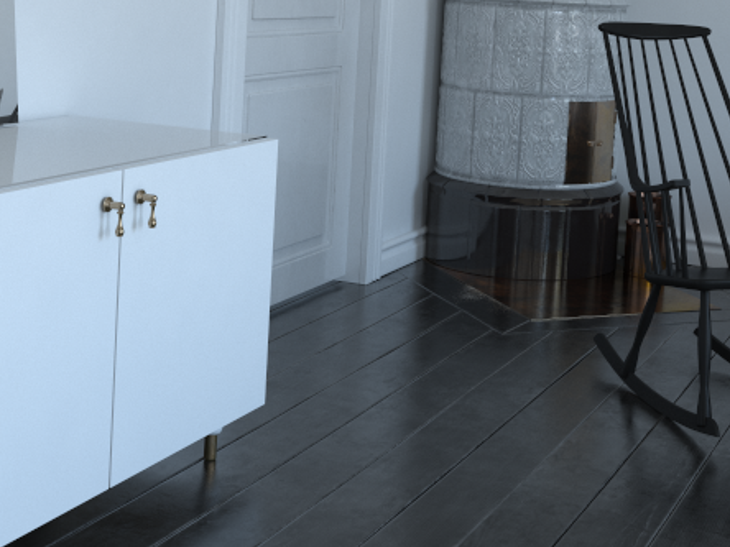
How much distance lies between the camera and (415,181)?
18.1 ft

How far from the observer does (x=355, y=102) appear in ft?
16.6

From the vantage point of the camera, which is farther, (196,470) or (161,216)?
(196,470)

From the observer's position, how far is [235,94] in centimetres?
415

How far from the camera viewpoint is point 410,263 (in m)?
5.54

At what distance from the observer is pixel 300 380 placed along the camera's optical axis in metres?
4.03

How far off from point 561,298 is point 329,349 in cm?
108

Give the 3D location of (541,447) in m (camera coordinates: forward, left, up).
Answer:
(3.56, -0.43, -0.42)

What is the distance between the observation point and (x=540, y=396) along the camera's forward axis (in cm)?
396

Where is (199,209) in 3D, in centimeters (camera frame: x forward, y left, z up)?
(303, 34, 13)

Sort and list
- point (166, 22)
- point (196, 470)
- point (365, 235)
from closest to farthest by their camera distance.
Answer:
point (196, 470) → point (166, 22) → point (365, 235)

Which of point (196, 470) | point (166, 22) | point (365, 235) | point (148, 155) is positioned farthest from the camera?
point (148, 155)

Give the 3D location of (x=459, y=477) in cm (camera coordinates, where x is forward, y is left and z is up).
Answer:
(335, -22, -45)

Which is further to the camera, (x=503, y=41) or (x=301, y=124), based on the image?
(x=503, y=41)

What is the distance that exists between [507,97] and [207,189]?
2.39 meters

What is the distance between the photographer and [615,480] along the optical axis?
336 centimetres

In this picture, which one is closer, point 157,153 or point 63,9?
point 63,9

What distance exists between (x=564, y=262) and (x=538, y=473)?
2.05 m

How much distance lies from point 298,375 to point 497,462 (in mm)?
806

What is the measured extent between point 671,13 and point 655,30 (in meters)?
1.42

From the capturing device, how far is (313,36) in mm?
4707

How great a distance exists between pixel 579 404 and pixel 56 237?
5.75ft

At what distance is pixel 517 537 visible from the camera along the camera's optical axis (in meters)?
3.03
